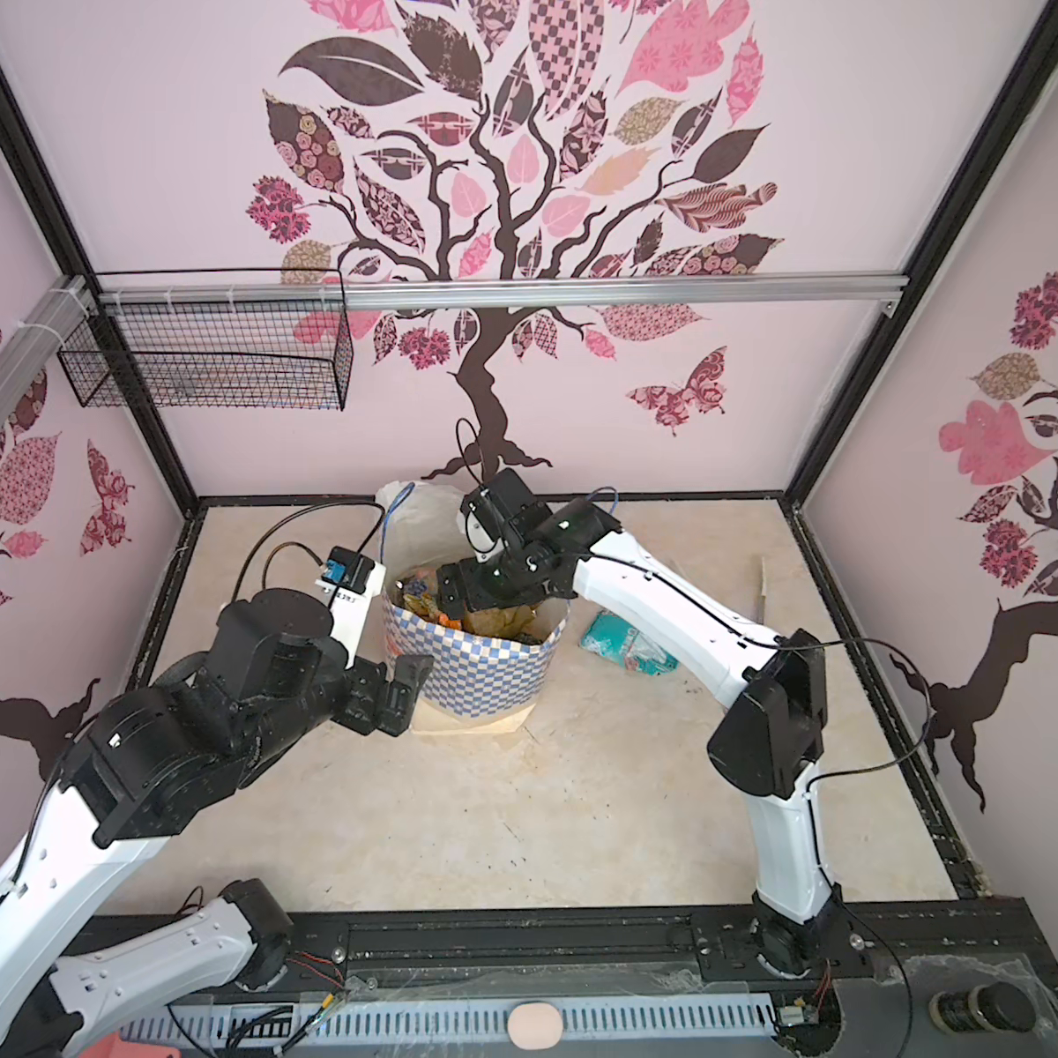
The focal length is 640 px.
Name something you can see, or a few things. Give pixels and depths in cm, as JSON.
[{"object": "black base rail", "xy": [865, 993], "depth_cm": 74.0}]
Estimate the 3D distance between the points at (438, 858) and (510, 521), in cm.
47.5
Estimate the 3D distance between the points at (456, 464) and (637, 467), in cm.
35.1
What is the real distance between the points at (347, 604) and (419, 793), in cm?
46.6
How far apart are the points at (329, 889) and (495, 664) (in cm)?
36.4
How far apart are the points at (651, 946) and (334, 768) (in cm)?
46.6
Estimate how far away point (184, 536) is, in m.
1.259
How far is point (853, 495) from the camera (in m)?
1.169
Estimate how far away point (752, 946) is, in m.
0.755
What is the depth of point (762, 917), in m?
0.683
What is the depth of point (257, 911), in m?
0.664
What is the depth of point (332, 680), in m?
0.509
